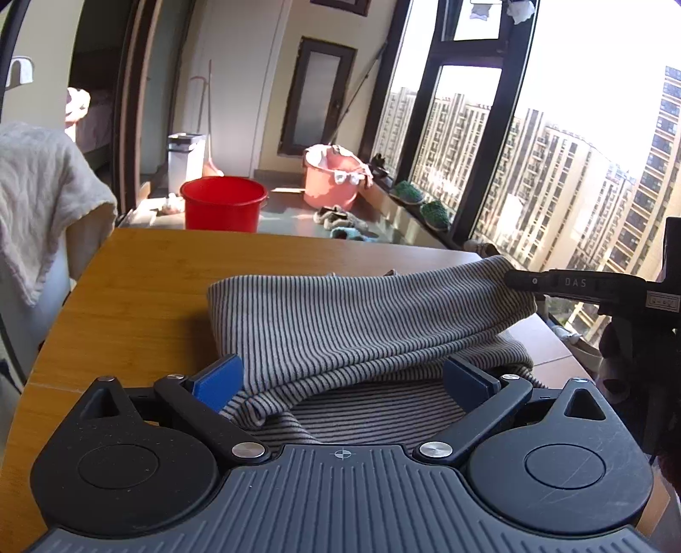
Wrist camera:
wooden table pixel ... 128,289
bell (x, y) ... not found
nearest pick (the spot at 452,39, the spot at 550,70) ... the spot at 550,70
